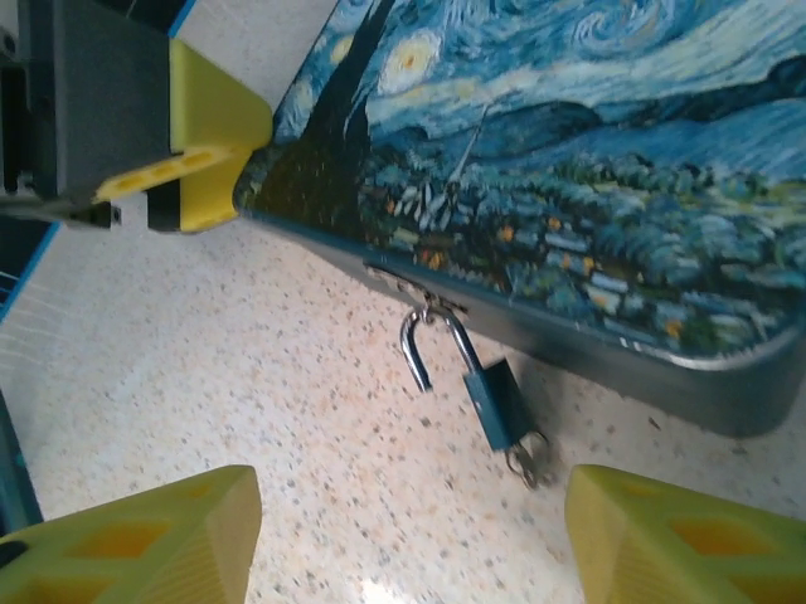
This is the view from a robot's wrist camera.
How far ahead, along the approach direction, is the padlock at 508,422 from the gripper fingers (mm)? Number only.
45
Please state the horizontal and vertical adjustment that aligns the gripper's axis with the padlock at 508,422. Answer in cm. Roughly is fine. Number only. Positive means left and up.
-3, -2
